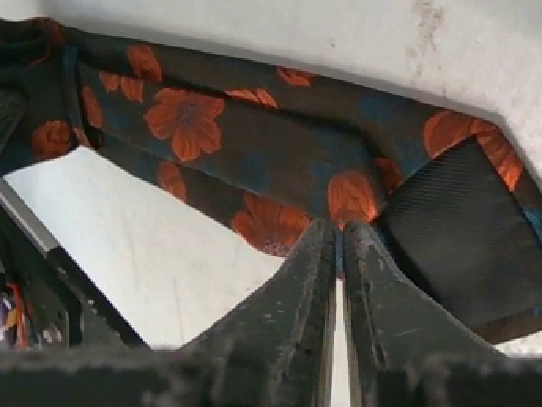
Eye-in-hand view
What's the difference between how far the point at (222, 210) is and how far the point at (462, 212) is from the camera? Answer in inches.
Answer:
~3.3 inches.
Work out how far the point at (519, 259) is from the point at (254, 201). Answer in inches.
Answer:
~4.2 inches.
Checking: how far is the point at (519, 259) from my camera right now? Answer in inches.
Answer:
~7.2 inches.
Please give distance of the point at (342, 32) from the point at (493, 207). Answer in inches.
Answer:
~2.8 inches.
Which sits in front relative to the camera, the point at (254, 201) or the point at (342, 32)?
Answer:
The point at (342, 32).
How far from the camera would you say the point at (493, 207) is? Answer in inches.
Answer:
~7.2 inches.
Please compute the straight-line distance between the point at (457, 268) and the point at (462, 212). Answer in inches.
Answer:
~0.7 inches.
Estimate depth: the point at (457, 268). Answer in inches.
Answer:
~7.8 inches.
